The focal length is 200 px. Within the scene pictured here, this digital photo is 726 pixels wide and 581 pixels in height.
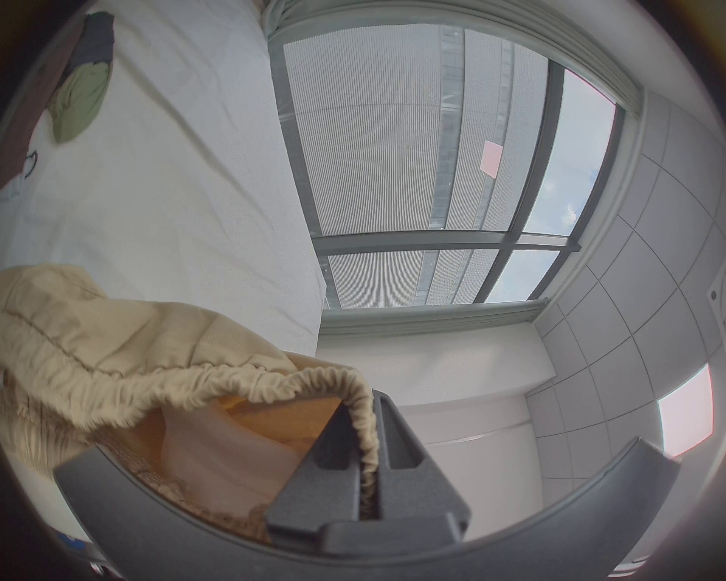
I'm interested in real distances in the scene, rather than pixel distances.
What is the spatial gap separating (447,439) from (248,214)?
2.928m

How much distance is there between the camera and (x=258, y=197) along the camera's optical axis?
0.622m

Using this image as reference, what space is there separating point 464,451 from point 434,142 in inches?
123.88

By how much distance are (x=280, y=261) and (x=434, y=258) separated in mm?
1180

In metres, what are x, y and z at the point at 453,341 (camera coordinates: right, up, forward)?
(1.045, -0.574, 2.081)

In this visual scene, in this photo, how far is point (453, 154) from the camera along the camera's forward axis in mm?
980

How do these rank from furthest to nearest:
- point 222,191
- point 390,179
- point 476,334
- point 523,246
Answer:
point 476,334, point 523,246, point 390,179, point 222,191

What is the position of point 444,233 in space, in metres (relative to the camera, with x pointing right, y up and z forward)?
(0.632, 0.440, 1.414)

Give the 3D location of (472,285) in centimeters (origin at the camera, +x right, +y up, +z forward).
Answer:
(109.9, 6.0, 179.8)

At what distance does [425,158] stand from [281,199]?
86.8 cm

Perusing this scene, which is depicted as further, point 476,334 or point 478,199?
point 476,334

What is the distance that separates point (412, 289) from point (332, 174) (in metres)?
1.181

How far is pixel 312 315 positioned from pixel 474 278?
4.932 ft

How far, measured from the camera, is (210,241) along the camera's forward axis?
1.327 ft

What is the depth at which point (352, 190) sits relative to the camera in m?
1.187

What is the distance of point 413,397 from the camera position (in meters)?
1.752

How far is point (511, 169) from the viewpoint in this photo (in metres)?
1.001

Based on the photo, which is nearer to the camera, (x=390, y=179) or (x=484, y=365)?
(x=390, y=179)

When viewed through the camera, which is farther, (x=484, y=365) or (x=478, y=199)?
(x=484, y=365)

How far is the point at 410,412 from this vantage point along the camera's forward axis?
2.001 metres

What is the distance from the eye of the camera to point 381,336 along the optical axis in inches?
82.48

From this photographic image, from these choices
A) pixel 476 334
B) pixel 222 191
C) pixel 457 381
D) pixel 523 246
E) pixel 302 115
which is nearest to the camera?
pixel 222 191

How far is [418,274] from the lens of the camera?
165.0cm
